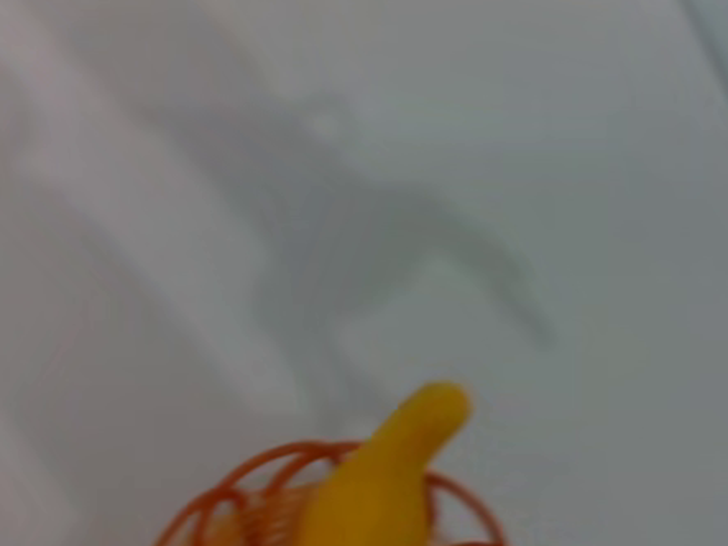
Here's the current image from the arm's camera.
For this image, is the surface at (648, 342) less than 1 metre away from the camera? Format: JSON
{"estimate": true}

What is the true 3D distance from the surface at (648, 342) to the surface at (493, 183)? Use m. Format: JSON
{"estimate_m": 0.091}

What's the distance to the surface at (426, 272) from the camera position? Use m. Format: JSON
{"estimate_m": 0.374}

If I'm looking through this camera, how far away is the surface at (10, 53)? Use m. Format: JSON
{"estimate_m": 0.359}

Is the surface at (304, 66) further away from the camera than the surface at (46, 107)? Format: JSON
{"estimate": true}

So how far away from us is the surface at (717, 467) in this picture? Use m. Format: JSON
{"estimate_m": 0.373}

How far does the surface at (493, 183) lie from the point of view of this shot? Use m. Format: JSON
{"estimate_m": 0.417}

